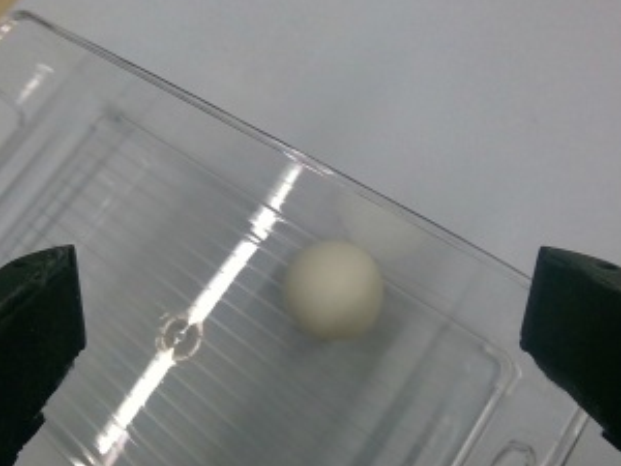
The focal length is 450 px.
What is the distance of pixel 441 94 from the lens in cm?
24.1

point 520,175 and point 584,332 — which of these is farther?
point 520,175

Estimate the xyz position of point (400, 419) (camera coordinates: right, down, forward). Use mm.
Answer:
(38, 79, 195)

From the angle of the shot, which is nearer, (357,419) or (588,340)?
(588,340)

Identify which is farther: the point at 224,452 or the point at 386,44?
the point at 386,44

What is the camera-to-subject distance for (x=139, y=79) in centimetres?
26.6

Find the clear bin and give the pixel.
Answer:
[135,179]

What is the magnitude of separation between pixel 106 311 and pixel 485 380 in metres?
0.181

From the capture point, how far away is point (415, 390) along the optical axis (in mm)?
199

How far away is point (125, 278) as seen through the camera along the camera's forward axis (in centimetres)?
22.6

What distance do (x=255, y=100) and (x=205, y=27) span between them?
0.065m

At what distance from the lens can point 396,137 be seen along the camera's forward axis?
23.6 centimetres

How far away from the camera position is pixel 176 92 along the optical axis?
0.260 m

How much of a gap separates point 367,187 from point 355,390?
0.318 ft

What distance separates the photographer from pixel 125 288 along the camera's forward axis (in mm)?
225

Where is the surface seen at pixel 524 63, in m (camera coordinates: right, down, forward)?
(0.109, -0.087, 0.242)

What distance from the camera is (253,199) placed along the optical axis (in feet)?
0.765

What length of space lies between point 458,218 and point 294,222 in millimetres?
78
